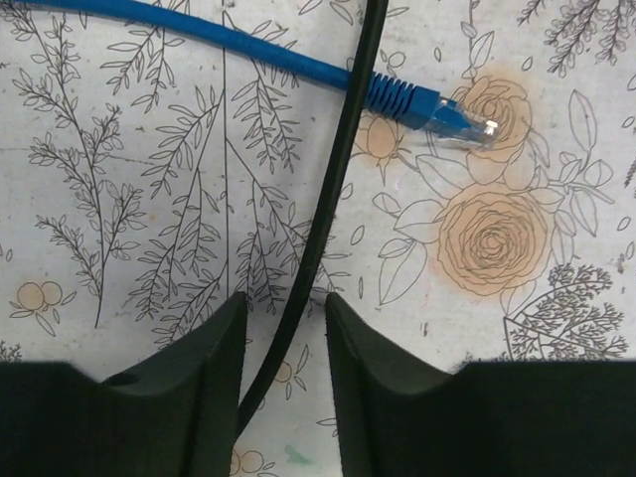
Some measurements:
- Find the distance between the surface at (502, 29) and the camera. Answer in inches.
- 5.6 inches.
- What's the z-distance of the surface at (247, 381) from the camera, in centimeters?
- 15.6 centimeters.
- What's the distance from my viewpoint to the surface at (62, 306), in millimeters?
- 147 millimeters.
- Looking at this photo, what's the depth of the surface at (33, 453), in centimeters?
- 3.0 centimeters.
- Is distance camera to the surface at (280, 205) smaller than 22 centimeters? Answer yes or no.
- Yes.
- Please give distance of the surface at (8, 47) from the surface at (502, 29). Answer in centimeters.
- 16.1 centimeters.
